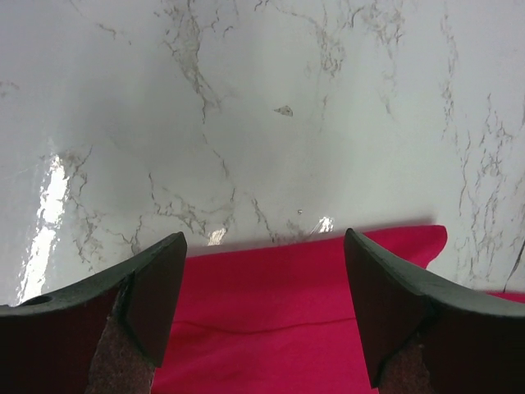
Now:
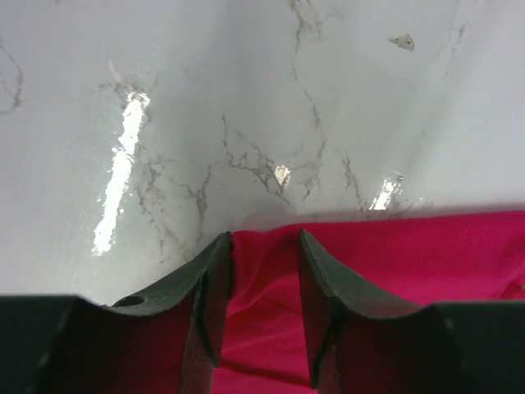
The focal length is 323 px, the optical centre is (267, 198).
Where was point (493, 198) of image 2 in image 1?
[375, 219]
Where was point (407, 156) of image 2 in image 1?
[302, 193]
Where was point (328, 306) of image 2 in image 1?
on the gripper
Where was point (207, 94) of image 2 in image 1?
[135, 158]
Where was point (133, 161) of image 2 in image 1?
[71, 217]
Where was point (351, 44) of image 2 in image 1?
[245, 115]
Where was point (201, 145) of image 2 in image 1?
[132, 199]
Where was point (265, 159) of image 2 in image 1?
[187, 206]
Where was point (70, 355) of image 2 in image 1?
on the gripper
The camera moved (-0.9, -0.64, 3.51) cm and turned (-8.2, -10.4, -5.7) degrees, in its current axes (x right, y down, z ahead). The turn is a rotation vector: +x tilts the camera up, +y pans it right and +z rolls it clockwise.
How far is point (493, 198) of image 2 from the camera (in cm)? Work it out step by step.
In image 1: (375, 219)
Lens distortion: small
Without the rotation = (375, 219) rotated by (8.2, 10.4, 5.7) degrees = (444, 187)
Disparity in x = 444 - 493 = -49 px
Pixels from centre = 444 - 267 = 177 px
Depth = (focal length * move right - pixels from centre * move ahead) / disparity = (323 * (-0.9) - 177 * 3.51) / (-49) = (-290.7 - 621.27) / (-49) = -911.97 / (-49) = 18.6 cm
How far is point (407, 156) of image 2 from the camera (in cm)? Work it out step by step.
In image 1: (302, 193)
Lens distortion: small
Without the rotation = (302, 193) rotated by (8.2, 10.4, 5.7) degrees = (367, 152)
Disparity in x = 367 - 407 = -40 px
Pixels from centre = 367 - 267 = 100 px
Depth = (focal length * move right - pixels from centre * move ahead) / disparity = (323 * (-0.9) - 100 * 3.51) / (-40) = (-290.7 - 351) / (-40) = -641.7 / (-40) = 16.0 cm
